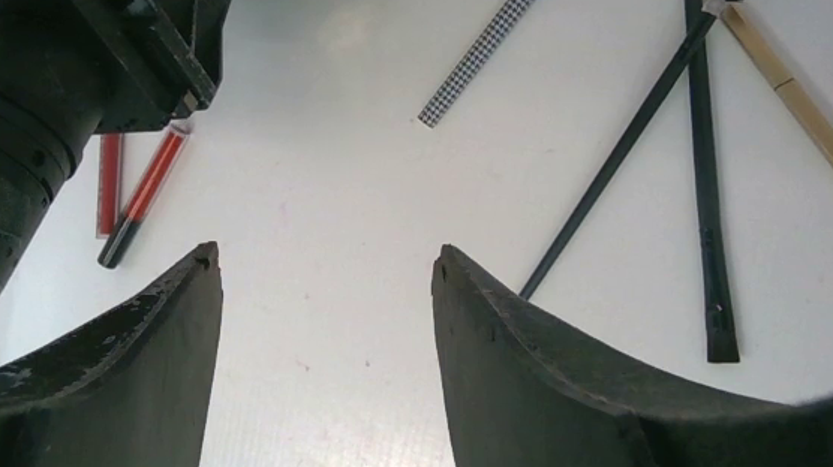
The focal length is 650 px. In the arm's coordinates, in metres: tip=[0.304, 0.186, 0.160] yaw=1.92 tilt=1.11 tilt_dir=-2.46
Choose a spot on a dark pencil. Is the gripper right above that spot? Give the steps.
Dark pencil: pixel (718, 312)
Going straight down, the gripper lands at: (529, 256)
Offset right in the image: about 0.069 m
Offset up in the image: about -0.020 m
Image right, in the arm's axes = (cos(yaw), sin(yaw)) = (cos(1.92), sin(1.92)) = (-0.342, 0.940)
Image up, in the arm's axes = (-sin(yaw), cos(yaw)) = (-0.940, -0.342)
Move = offset right * image right + offset up * image up = 0.069 * (-0.342, 0.940) + (-0.020) * (-0.940, -0.342) = (-0.005, 0.072) m
Goal = tip + move = (0.304, 0.186) + (-0.005, 0.072) = (0.299, 0.258) m
Distance to move = sqrt((-0.005)^2 + 0.072^2) = 0.072 m
Lined up (within 0.02 m)? 0.072 >= 0.02, so no
